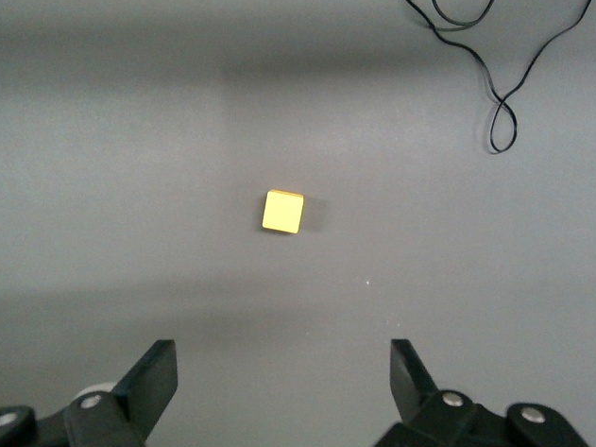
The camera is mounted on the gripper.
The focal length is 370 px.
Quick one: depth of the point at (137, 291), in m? About 0.568 m.
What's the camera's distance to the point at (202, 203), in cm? About 54.9 cm.
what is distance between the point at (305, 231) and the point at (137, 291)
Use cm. About 27.8 cm.
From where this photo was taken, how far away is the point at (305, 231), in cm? About 55.5 cm.
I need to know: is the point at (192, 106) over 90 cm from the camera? No.
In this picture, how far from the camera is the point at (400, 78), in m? About 0.527 m.
